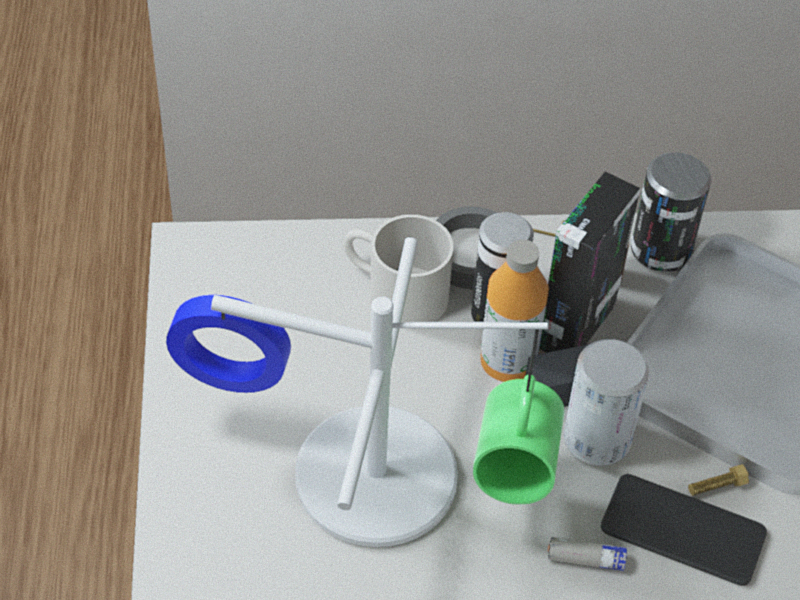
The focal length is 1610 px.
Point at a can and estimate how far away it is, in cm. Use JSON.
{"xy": [605, 401], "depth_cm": 146.6}
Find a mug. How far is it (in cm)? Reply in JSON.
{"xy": [429, 256], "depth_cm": 167.4}
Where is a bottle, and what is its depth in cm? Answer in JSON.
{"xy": [513, 303], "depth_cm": 151.7}
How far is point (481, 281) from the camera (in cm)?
159.6
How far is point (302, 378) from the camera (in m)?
1.61
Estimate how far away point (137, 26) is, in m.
3.04
